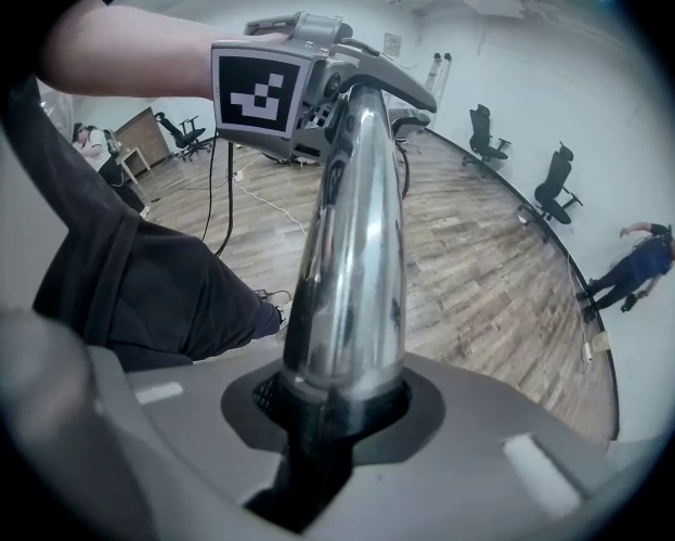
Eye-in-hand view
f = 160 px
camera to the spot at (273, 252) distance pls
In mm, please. Roughly 1058 mm.
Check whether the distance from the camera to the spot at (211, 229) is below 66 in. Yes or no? Yes.
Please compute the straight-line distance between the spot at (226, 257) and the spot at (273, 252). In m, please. Roughly 0.352 m.
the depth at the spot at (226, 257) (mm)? Roughly 1030 mm.
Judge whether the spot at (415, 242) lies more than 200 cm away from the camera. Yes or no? No.
